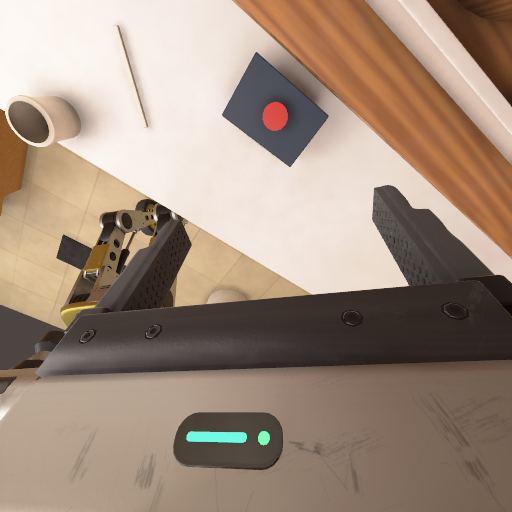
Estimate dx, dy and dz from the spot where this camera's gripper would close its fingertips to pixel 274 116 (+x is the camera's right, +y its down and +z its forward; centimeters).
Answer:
(1.6, -17.5, 20.7)

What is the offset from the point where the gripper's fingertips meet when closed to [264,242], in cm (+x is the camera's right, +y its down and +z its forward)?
(1.0, -0.9, 43.8)

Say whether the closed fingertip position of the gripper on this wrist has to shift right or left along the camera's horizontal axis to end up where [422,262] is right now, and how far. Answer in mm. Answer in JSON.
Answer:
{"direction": "right", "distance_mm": 47}

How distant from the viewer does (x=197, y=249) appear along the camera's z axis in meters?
1.697

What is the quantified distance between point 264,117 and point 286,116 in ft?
0.102

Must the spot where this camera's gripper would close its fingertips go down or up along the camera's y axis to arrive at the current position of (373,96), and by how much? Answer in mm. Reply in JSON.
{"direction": "up", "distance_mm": 197}

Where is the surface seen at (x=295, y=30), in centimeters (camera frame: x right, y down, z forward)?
(4.9, -27.9, 31.4)

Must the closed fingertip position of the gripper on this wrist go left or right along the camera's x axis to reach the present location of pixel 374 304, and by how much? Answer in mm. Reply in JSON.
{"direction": "right", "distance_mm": 18}

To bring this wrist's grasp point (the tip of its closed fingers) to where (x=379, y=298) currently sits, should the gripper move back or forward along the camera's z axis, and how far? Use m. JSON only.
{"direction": "back", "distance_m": 0.090}

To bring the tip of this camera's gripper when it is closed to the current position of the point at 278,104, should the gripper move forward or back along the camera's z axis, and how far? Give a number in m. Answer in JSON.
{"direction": "forward", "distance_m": 0.199}

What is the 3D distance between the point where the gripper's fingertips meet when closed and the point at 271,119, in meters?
0.271

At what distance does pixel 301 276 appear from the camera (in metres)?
0.639

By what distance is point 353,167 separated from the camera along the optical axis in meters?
0.488

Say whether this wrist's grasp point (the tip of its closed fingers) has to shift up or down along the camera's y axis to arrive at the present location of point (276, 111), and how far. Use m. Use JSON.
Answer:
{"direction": "up", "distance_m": 0.180}

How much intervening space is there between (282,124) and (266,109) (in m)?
0.030

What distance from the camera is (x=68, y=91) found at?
0.438 m

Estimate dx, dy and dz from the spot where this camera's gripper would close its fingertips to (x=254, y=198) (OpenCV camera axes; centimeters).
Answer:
(-1.3, -9.8, 38.0)

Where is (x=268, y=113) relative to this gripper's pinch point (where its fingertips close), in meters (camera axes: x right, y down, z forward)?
(0.007, -0.178, 0.205)

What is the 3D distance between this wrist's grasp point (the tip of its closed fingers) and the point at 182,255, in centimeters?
5.8

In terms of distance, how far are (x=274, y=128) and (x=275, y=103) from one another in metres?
0.031
